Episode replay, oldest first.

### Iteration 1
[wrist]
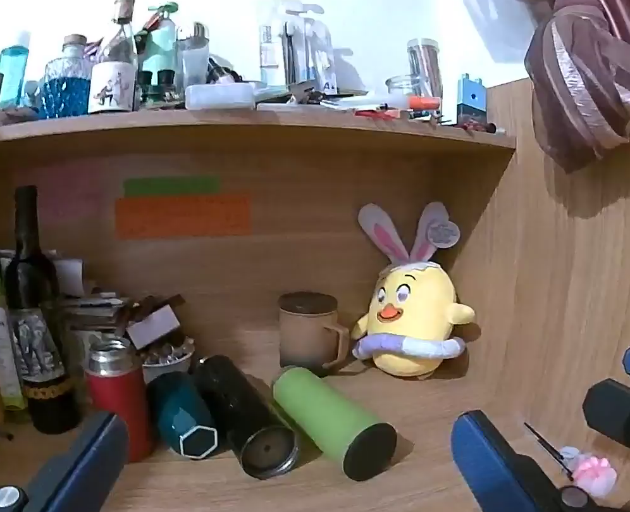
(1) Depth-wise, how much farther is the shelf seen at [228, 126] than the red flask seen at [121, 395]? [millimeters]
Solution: Around 50 mm deeper.
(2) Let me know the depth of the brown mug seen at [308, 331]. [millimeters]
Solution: Roughly 557 mm from the viewpoint.

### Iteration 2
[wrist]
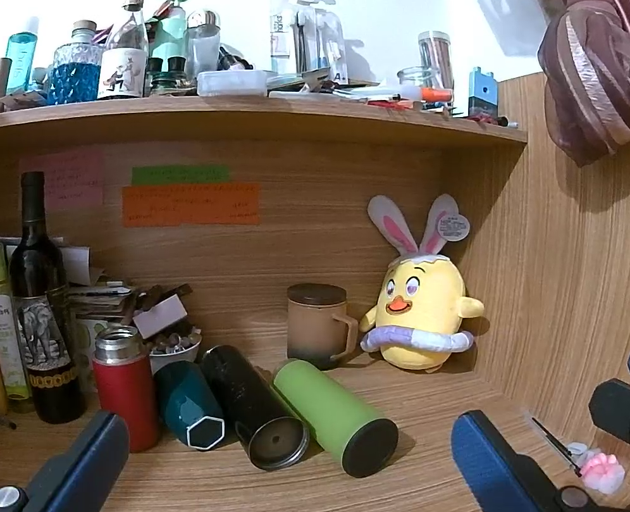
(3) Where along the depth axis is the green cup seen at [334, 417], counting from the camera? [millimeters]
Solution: 357 mm from the camera.
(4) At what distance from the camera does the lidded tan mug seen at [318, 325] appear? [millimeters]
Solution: 554 mm or so.

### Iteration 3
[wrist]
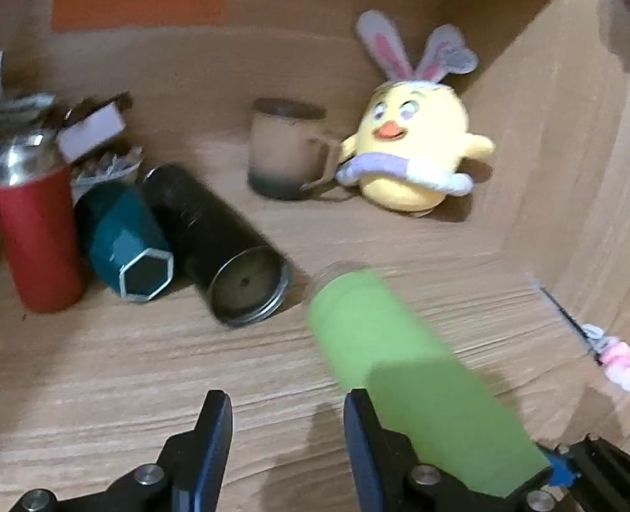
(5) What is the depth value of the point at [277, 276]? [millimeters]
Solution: The depth is 283 mm.
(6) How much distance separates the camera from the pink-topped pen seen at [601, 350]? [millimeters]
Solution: Somewhere near 300 mm.
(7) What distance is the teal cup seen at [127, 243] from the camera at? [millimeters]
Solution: Its depth is about 252 mm.

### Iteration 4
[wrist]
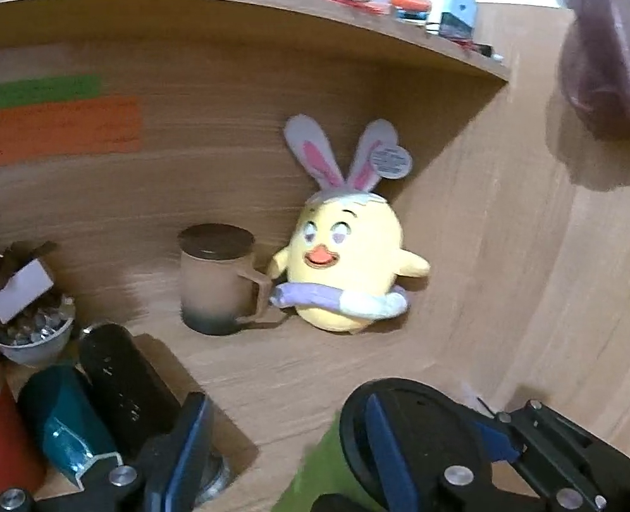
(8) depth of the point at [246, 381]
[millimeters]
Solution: Roughly 397 mm from the viewpoint.
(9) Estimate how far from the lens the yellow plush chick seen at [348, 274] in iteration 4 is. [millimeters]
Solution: 450 mm from the camera.
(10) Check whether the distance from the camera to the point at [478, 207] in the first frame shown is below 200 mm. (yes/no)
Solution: No.

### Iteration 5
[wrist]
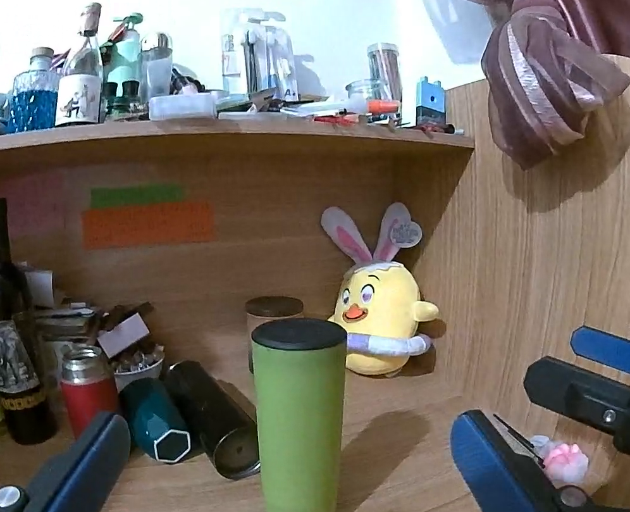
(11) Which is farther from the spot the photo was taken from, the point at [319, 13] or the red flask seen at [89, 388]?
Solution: The point at [319, 13] is farther.
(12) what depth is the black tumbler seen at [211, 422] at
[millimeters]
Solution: The black tumbler seen at [211, 422] sits about 357 mm away.
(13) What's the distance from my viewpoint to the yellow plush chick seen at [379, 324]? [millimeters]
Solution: Estimated at 557 mm.
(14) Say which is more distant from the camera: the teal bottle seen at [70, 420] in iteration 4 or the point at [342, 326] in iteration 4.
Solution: The point at [342, 326] in iteration 4 is the more distant one.
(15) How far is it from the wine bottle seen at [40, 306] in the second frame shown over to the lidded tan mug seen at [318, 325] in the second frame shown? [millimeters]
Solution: 374 mm
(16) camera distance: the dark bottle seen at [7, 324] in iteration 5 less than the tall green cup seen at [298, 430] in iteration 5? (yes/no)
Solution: No.
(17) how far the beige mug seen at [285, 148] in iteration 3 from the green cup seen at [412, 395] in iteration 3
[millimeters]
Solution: About 339 mm, straight-line.
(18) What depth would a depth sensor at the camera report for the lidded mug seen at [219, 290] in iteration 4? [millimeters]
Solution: Its depth is about 431 mm.
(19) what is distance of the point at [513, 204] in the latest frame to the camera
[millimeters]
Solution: The depth is 444 mm.
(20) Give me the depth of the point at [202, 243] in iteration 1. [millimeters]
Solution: The camera is 583 mm from the point at [202, 243] in iteration 1.
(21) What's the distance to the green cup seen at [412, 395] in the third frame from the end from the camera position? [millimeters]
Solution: 174 mm, roughly.
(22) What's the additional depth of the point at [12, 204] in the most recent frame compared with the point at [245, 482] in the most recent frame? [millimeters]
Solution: 129 mm more distance.
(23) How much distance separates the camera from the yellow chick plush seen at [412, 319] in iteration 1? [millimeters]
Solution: Its depth is about 543 mm.
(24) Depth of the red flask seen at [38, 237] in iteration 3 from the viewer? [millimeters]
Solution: About 215 mm.
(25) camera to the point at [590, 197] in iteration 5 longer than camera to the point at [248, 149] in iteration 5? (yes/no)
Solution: No.
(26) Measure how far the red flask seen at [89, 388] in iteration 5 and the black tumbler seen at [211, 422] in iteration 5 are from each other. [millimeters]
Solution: roughly 130 mm
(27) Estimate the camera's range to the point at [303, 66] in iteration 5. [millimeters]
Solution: It's about 644 mm away.
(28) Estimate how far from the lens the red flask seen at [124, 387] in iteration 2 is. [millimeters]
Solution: Approximately 325 mm.
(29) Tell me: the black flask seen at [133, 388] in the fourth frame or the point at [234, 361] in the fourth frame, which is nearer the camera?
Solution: The nearer one is the black flask seen at [133, 388] in the fourth frame.
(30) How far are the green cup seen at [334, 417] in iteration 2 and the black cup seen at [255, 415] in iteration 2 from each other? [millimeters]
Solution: Looks like 78 mm.
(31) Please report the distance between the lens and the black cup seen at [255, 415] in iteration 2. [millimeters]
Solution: Looks like 344 mm.
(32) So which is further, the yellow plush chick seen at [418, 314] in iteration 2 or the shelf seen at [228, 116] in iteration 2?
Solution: The yellow plush chick is more distant.
